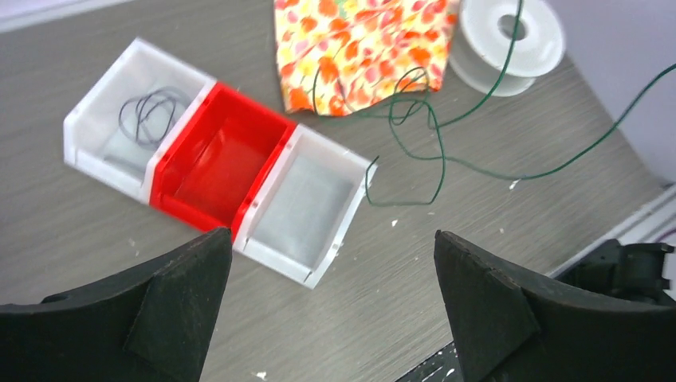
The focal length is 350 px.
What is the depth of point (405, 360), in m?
0.486
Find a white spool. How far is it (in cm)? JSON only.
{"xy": [539, 41], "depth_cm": 59.9}
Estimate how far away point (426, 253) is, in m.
0.532
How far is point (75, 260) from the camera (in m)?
0.443
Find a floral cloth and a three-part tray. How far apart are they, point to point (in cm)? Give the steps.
Floral cloth: pixel (359, 48), depth ≈ 57.7 cm
Three-part tray: pixel (160, 171), depth ≈ 41.5 cm
Gap in the image plane ≈ 33.2 cm
Depth gap = 57.7 - 41.5 = 16.2 cm
Straight-line distance = √(gap in the image plane² + depth gap²) = √(33.2² + 16.2²) = 36.9 cm
